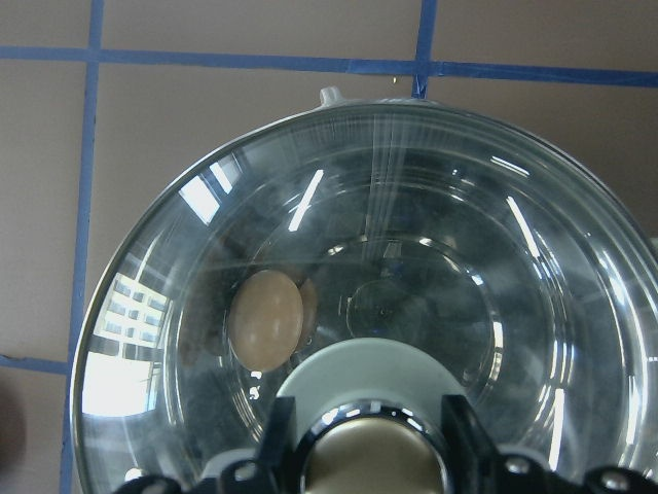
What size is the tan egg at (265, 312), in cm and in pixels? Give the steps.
Real size ≈ 5.6 cm
Opposite edges: (265, 270), (265, 371)
Apparent size = 371 - 270 = 101 px
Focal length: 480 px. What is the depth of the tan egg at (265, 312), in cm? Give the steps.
Depth = focal length × real size / apparent size = 480 × 5.6 / 101 = 26.6 cm
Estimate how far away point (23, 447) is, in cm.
36.9
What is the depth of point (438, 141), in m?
0.217
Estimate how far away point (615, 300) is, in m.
0.198
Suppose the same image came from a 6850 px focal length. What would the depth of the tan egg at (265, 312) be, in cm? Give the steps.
Depth = focal length × real size / apparent size = 6850 × 5.6 / 101 = 379.8 cm
